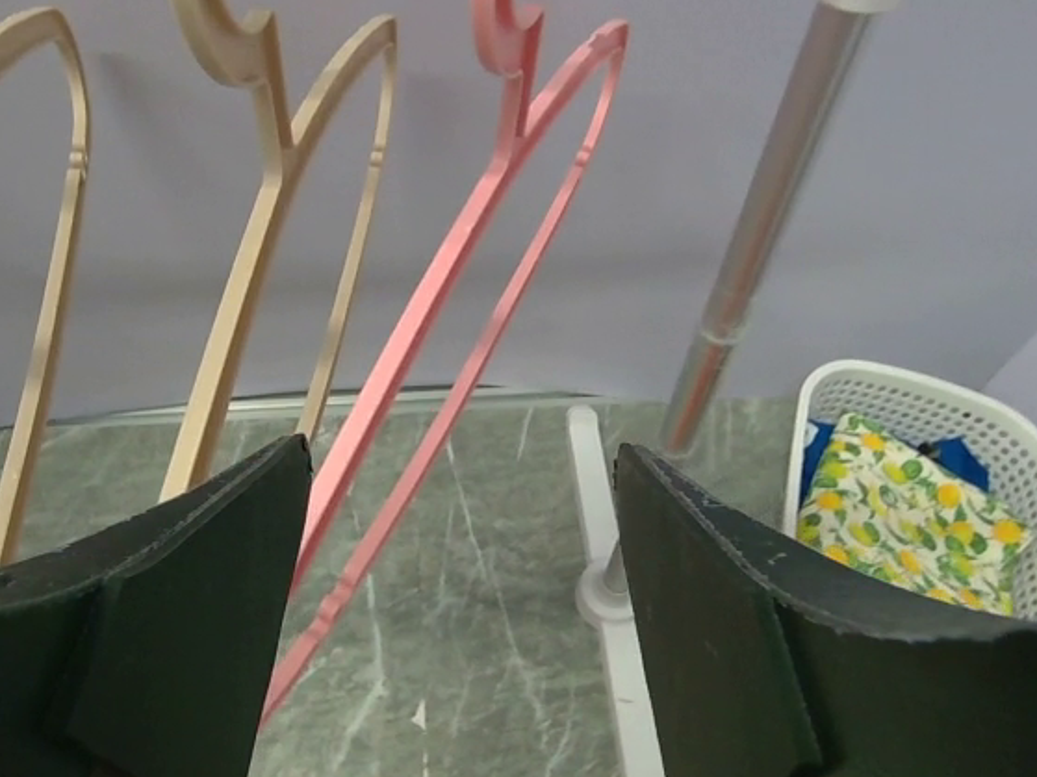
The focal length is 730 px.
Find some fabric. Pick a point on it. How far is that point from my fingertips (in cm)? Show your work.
Where the fingertips would meet: at (462, 458), depth ~ 14.9 cm
Fabric: at (887, 514), depth ~ 62.0 cm
Forward = object depth - fingertip depth = 62.0 - 14.9 = 47.1 cm
Right of the fingertips ~ 34.7 cm
Down from the fingertips ~ 10.5 cm
Straight-line distance = sqrt(forward**2 + right**2 + down**2) = sqrt(47.1**2 + 34.7**2 + 10.5**2) = 59.4 cm
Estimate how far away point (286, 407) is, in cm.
73.3
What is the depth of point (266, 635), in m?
0.123
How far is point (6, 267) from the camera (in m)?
0.550
